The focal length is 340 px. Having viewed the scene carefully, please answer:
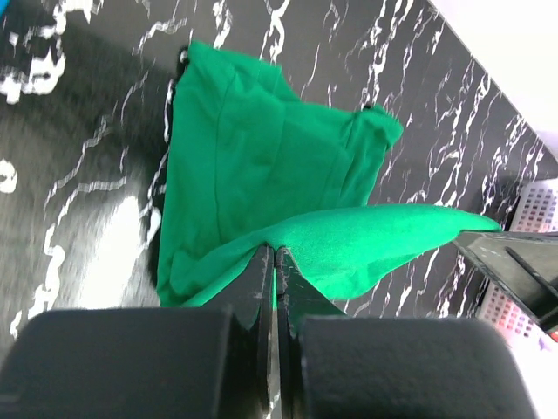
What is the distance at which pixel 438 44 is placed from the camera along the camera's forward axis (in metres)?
0.419

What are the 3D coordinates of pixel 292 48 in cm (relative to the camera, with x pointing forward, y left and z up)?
(31.1, -1.1, 15.1)

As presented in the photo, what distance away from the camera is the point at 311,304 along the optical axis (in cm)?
8.5

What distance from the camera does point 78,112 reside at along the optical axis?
0.232 m

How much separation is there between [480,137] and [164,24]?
47.4cm

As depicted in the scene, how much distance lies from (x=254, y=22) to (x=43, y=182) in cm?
20.6

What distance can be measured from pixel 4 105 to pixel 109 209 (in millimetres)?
90

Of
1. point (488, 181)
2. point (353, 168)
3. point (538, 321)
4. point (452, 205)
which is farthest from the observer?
point (488, 181)

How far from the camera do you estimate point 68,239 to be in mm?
244

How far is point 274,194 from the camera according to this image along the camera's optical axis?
12.43 inches

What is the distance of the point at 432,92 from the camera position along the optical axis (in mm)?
431

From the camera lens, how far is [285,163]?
31.6 cm

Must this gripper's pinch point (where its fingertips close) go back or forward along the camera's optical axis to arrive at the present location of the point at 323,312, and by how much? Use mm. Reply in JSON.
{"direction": "back", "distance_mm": 69}

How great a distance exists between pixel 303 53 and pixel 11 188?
0.259 m

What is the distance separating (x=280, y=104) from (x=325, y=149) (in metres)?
0.065

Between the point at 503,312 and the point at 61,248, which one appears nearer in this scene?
the point at 61,248

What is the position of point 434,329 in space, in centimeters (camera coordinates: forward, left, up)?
(3.4, -1.5, -1.2)

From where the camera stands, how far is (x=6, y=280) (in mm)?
229

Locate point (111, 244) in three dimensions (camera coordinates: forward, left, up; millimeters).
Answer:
(261, 130, -25)

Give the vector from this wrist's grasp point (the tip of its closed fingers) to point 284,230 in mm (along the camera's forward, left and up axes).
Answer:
(5, -4, 11)

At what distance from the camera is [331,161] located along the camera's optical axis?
0.339 meters

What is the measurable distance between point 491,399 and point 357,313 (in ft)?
1.419

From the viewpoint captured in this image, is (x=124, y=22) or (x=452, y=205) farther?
(x=452, y=205)

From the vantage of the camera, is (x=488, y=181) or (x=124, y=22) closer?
(x=124, y=22)

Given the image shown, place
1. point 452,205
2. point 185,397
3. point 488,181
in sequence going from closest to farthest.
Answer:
point 185,397
point 452,205
point 488,181

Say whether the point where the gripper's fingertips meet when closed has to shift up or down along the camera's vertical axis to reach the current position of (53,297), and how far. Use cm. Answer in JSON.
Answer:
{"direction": "down", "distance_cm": 4.3}

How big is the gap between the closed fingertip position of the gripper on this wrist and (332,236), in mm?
31
